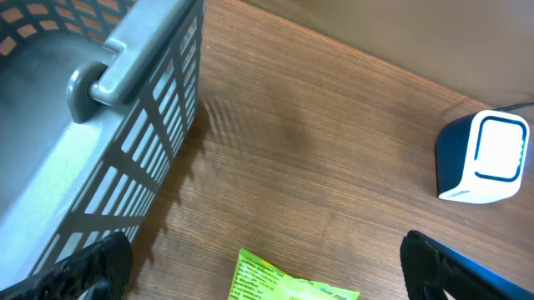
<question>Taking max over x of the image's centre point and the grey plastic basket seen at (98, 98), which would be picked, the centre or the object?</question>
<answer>the centre</answer>
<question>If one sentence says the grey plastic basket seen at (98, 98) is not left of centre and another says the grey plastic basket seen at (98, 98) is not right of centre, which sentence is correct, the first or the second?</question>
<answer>the second</answer>
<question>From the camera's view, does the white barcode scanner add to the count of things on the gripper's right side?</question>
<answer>yes</answer>
